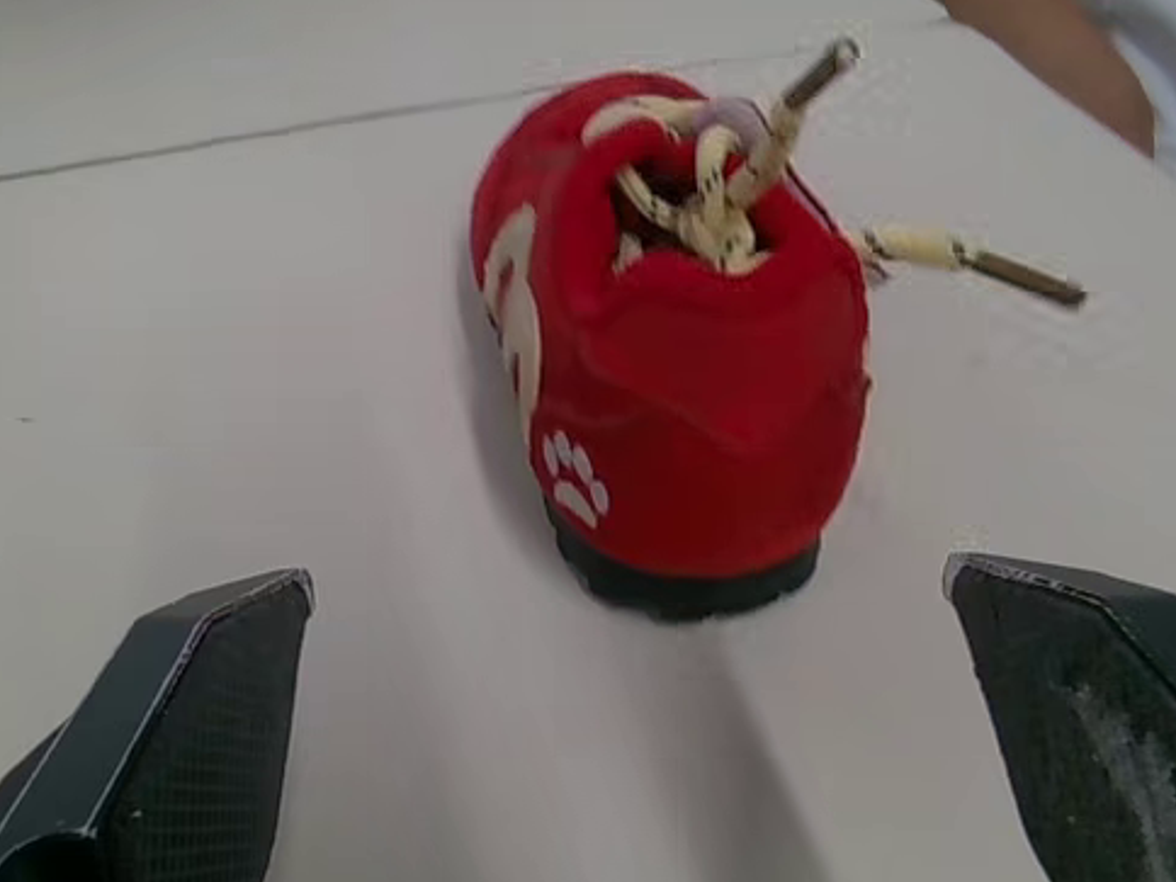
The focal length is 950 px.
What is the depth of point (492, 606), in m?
0.17
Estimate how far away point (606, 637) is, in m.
0.16
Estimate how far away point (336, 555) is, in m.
0.17
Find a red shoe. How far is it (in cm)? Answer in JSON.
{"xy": [693, 394], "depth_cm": 14.0}
